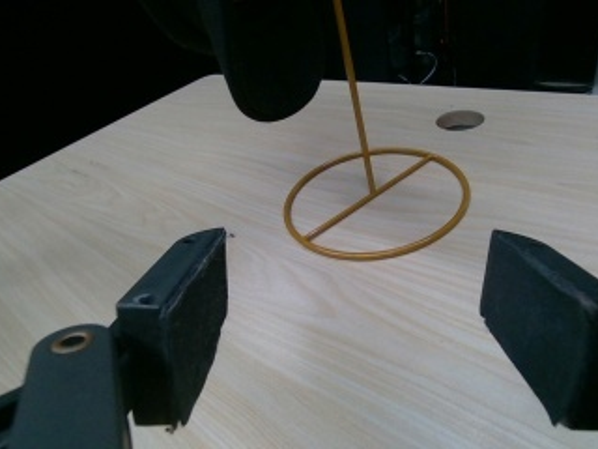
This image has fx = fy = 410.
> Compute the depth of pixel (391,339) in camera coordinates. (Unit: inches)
9.4in
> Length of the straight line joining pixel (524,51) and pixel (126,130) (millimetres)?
1160mm
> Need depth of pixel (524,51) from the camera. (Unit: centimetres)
119.7cm
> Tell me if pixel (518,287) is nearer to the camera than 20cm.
Yes
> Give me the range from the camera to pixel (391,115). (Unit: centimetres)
47.7cm
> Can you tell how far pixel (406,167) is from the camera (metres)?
0.379m
